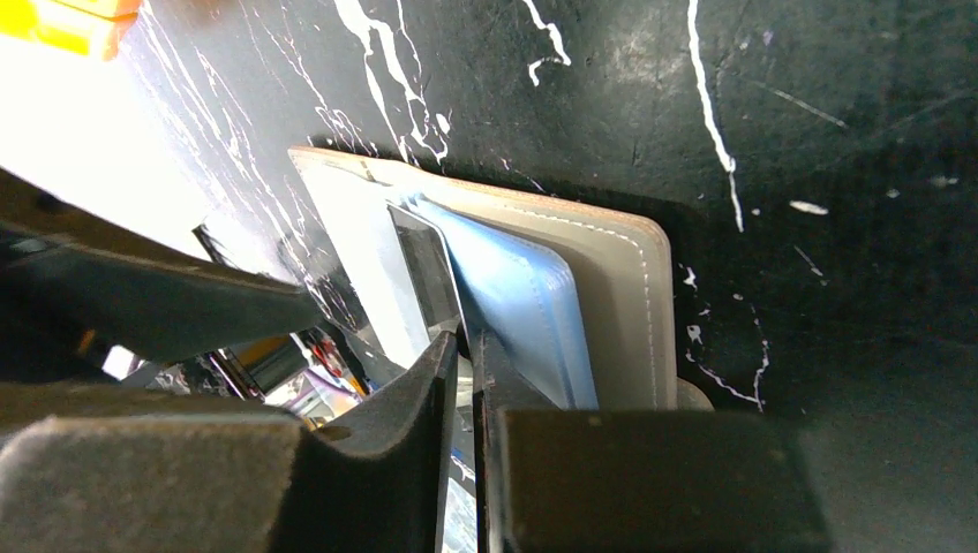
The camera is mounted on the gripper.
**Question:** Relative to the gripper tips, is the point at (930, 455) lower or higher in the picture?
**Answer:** lower

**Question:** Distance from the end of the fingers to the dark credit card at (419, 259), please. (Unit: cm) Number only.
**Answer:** 2.8

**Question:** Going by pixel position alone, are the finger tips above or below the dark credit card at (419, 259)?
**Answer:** below

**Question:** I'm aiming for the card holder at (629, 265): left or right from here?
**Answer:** right

